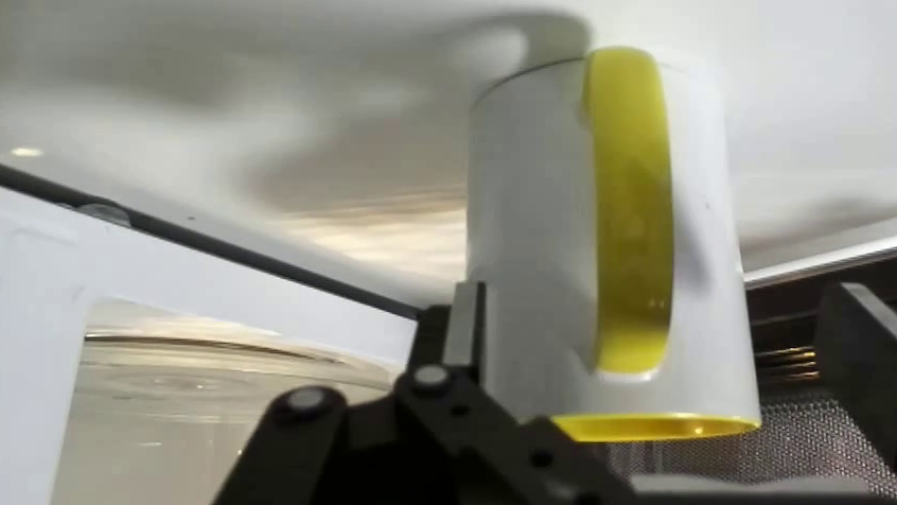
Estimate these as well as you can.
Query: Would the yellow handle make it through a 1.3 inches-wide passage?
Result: yes
